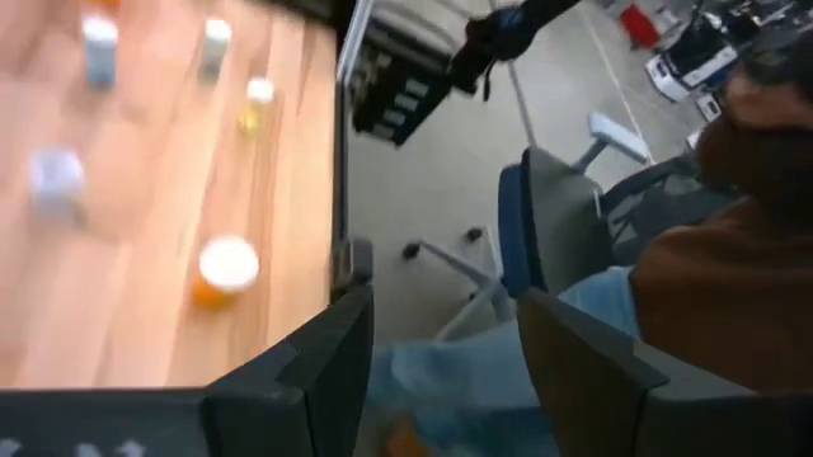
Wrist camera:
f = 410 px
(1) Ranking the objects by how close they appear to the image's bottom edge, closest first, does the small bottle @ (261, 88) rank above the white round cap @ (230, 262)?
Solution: No.
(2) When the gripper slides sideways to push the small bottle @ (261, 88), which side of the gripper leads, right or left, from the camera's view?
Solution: Left.
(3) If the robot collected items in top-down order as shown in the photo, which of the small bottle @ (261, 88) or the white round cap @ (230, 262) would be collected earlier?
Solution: The small bottle.
